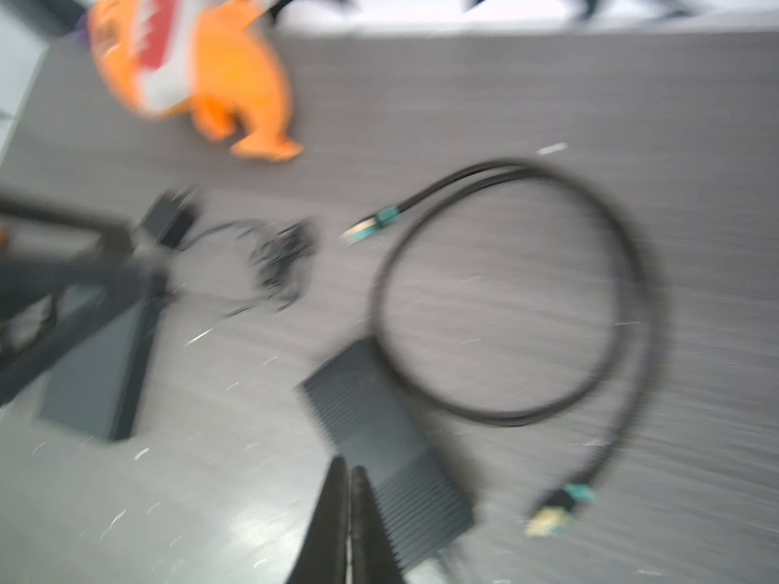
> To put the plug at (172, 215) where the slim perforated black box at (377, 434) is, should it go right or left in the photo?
Right
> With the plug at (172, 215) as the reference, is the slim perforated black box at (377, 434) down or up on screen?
Down
